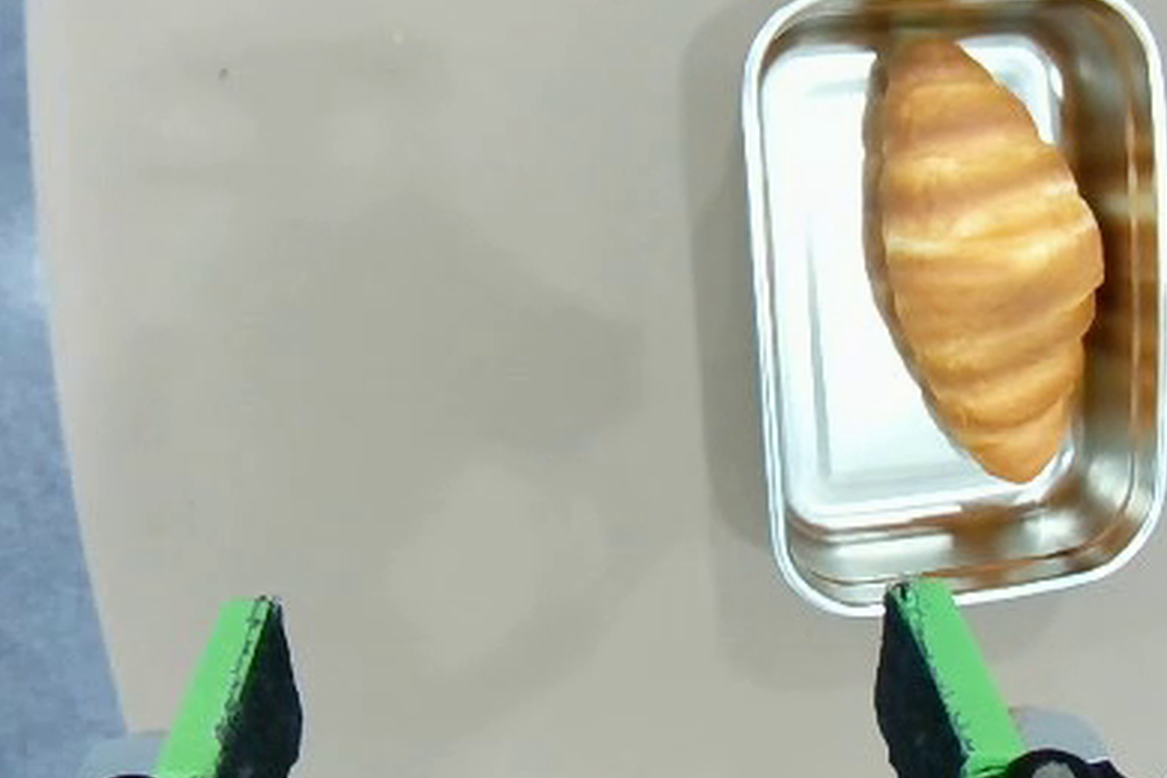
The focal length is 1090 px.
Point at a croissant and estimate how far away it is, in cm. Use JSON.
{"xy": [979, 225], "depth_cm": 30.4}
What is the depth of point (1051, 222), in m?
0.303
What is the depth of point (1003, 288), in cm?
30.7
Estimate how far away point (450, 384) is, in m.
0.361
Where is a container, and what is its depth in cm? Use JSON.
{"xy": [878, 501], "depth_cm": 36.9}
